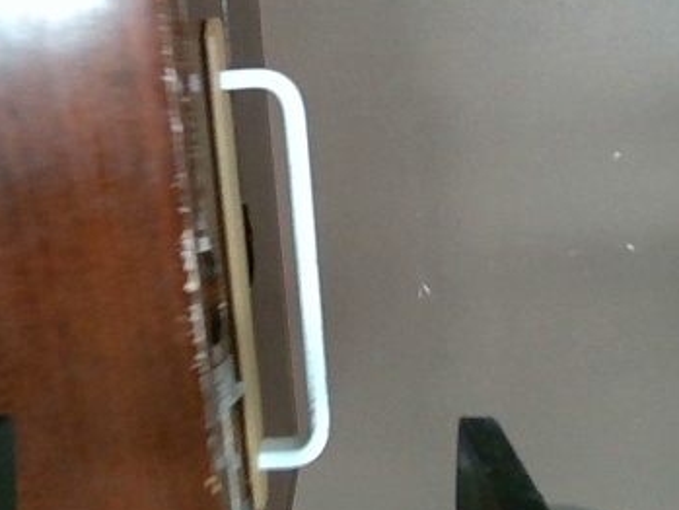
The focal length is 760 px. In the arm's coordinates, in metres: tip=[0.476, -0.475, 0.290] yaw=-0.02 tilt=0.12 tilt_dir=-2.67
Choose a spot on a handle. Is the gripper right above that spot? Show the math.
Handle: at (279, 450)
Where the gripper would land: (319, 202)
Error right in the image: about -0.007 m
Error up in the image: about -0.070 m
Image right, in the arm's axes = (cos(yaw), sin(yaw)) = (cos(-0.02), sin(-0.02)) = (1.000, -0.020)
Image up, in the arm's axes = (-sin(yaw), cos(yaw)) = (0.020, 1.000)
Move = error right * image right + error up * image up = -0.007 * (1.000, -0.020) + (-0.070) * (0.020, 1.000) = (-0.008, -0.070) m
Goal = tip + move = (0.476, -0.475) + (-0.008, -0.070) = (0.468, -0.545) m
Distance to move = sqrt((-0.008)^2 + (-0.070)^2) = 0.070 m
Lined up (within 0.02 m)? 0.070 >= 0.02, so no
